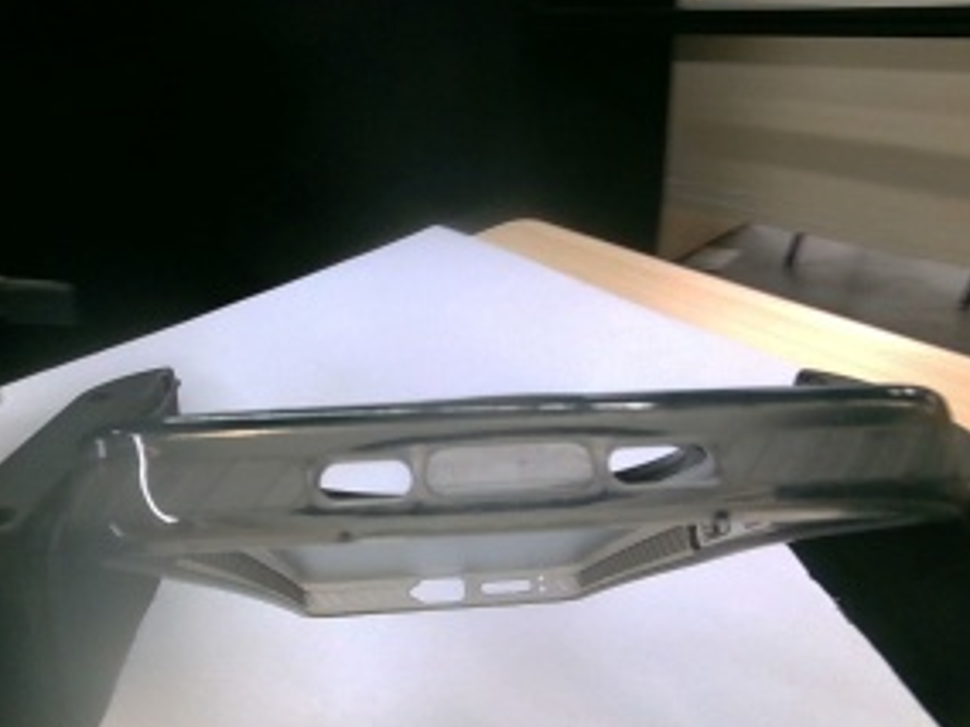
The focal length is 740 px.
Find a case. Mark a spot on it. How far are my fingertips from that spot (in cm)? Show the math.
Where the fingertips would meet: pixel (470, 403), depth ≈ 11.2 cm
Case: pixel (507, 472), depth ≈ 6.9 cm
Forward = object depth - fingertip depth = 6.9 - 11.2 = -4.3 cm
Right of the fingertips ≈ 0.0 cm
Down from the fingertips ≈ 0.4 cm
Total distance = √(forward² + right² + down²) = √((-4.3)² + 0.0² + 0.4²) = 4.3 cm
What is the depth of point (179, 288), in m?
1.315
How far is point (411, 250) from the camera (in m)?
0.663
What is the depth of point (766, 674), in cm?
26.3
